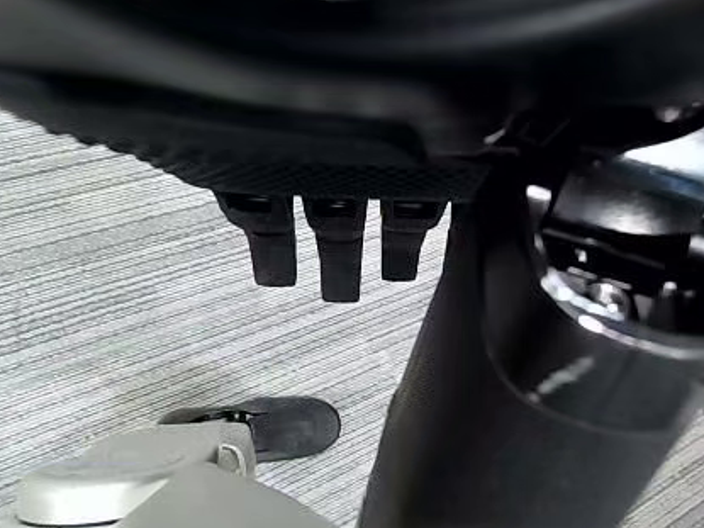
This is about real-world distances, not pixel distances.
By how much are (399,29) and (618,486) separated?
0.241ft

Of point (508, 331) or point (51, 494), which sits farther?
point (51, 494)

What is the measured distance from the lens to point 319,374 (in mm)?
634

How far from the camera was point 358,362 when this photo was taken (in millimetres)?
647

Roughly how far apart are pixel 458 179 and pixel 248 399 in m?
0.574

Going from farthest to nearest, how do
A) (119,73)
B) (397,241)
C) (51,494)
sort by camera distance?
(51,494) > (397,241) > (119,73)

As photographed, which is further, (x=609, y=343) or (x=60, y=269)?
(x=60, y=269)

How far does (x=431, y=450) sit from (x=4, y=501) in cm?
62.6

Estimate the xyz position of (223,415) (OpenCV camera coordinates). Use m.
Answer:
(-0.142, 0.169, 0.584)

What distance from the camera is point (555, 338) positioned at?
2.54 inches

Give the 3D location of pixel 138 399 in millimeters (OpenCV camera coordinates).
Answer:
(-234, 151, 589)

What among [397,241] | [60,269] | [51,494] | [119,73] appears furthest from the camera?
[60,269]

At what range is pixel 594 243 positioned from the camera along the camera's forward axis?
0.248 ft

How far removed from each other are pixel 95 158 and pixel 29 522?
0.460 metres

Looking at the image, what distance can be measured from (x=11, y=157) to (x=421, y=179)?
0.662 meters

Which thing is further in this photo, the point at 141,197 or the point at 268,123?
the point at 141,197

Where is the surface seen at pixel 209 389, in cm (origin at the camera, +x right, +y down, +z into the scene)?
(-16.2, 14.5, 60.6)

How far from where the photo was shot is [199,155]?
0.257 feet

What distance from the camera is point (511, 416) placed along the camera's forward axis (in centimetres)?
7.1

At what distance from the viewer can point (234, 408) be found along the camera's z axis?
1.971 ft

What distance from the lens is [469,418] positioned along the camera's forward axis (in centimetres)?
7.6

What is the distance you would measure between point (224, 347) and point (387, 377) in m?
0.202

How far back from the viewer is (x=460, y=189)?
87 mm
